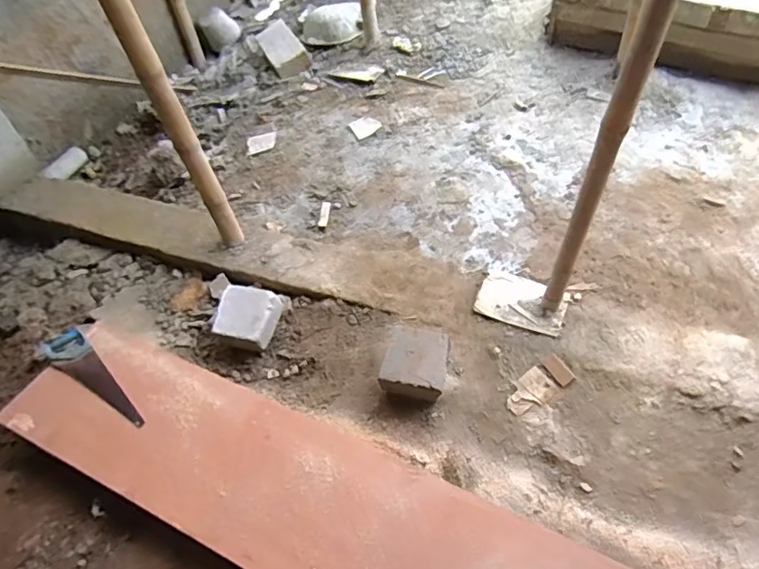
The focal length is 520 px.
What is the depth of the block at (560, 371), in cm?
167.7
